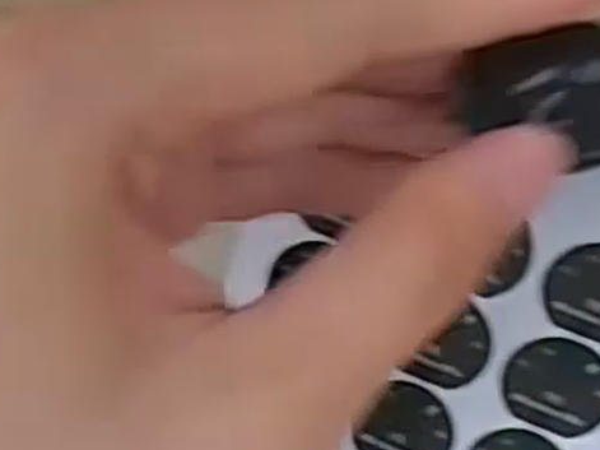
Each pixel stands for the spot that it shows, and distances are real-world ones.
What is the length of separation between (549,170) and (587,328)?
3.03 inches

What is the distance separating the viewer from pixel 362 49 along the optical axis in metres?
0.128

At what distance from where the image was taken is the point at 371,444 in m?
0.243

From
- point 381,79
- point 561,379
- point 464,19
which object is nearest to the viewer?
point 464,19

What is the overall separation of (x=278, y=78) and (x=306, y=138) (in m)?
0.038

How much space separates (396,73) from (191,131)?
0.146 feet

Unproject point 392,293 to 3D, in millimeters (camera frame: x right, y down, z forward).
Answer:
(12, 9, 137)

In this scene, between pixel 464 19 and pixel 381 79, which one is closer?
pixel 464 19

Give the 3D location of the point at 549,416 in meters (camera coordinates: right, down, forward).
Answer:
(0.055, 0.042, 0.227)

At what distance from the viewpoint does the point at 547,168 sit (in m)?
0.149

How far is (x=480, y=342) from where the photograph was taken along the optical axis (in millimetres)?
225

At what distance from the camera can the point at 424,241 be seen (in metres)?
0.139

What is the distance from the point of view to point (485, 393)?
0.229 metres

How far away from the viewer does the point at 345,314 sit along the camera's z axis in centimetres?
13.3

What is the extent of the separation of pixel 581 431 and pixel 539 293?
3.4cm

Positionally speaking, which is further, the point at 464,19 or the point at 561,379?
the point at 561,379

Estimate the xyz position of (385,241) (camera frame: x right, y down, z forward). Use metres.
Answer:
(0.011, 0.002, 0.137)

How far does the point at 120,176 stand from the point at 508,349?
0.416ft

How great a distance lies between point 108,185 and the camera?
0.398 ft

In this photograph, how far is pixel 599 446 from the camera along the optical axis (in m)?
0.225

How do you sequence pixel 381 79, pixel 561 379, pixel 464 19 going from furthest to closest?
1. pixel 561 379
2. pixel 381 79
3. pixel 464 19
